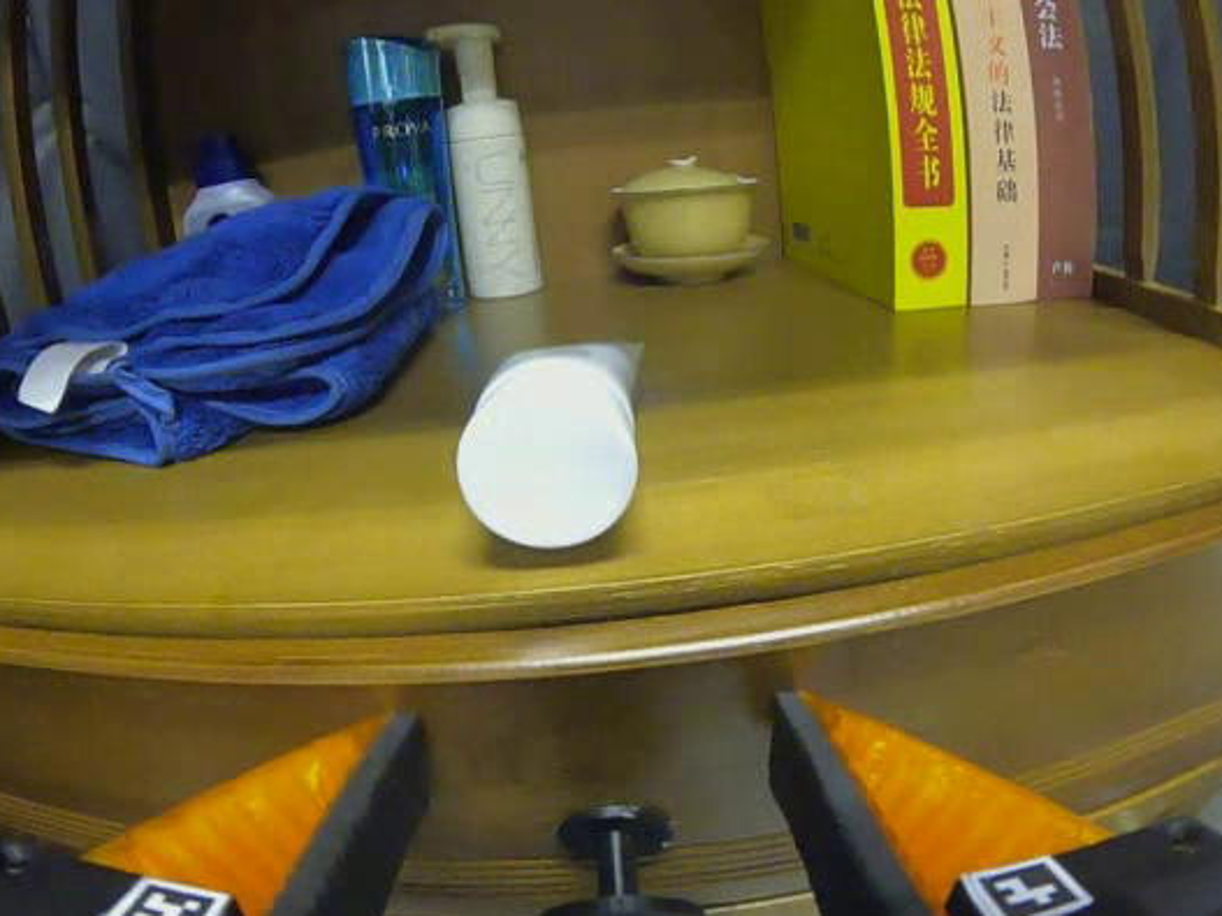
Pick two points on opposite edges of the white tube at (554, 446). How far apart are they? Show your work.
Actual size ≈ 3.6 cm
Edge pixels: (458, 445), (636, 448)
Size in the image = √((636 - 458)² + (448 - 445)²) = 178 px
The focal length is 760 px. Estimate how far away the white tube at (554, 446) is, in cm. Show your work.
Depth = focal length × actual size / size in the image = 760 × 3.6 / 178 = 15.4 cm
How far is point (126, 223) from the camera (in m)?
0.400
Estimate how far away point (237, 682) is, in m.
0.139
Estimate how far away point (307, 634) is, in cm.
14.8
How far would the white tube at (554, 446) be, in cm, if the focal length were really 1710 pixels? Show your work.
Depth = focal length × actual size / size in the image = 1710 × 3.6 / 178 = 34.6 cm
